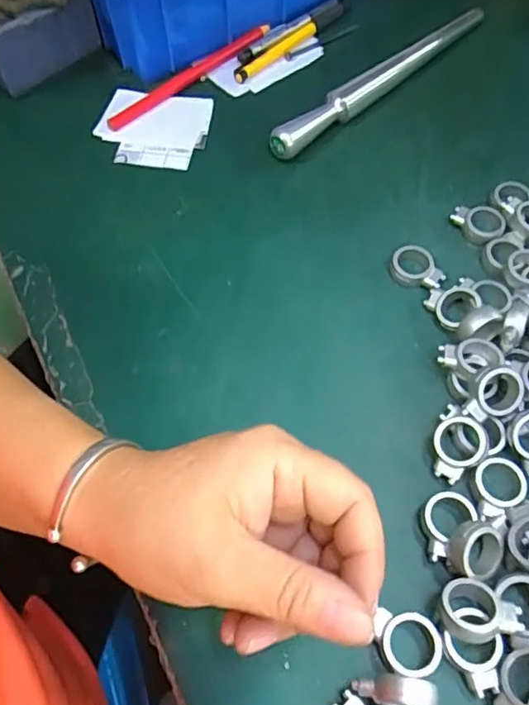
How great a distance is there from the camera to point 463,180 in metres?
0.398

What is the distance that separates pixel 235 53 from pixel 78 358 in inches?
11.24

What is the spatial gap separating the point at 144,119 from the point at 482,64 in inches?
10.94

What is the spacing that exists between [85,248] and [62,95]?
163mm

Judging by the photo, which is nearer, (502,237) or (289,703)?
(289,703)

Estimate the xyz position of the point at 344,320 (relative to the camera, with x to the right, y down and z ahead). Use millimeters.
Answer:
(49, -20, 347)

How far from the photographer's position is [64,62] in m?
0.465

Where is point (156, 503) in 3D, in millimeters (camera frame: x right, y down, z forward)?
(-37, 52, 197)

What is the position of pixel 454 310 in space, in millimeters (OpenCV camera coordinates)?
(115, -26, 345)

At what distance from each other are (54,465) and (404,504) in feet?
0.562

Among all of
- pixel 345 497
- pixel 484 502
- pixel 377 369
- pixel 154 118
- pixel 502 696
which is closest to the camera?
pixel 345 497

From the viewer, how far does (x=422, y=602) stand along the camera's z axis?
0.265 metres

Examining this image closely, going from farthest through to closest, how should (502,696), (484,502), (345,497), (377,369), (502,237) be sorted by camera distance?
1. (502,237)
2. (377,369)
3. (484,502)
4. (502,696)
5. (345,497)

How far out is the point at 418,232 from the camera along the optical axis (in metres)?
0.373

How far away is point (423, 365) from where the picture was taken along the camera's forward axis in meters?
0.326

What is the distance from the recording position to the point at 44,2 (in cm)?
41.5

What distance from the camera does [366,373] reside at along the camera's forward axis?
329 millimetres

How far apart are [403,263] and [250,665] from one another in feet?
0.787

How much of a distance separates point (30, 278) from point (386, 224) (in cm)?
23.2

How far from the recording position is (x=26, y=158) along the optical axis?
0.418m

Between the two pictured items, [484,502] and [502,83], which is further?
[502,83]

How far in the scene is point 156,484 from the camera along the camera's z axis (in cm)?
20.2

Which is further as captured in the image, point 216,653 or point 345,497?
point 216,653
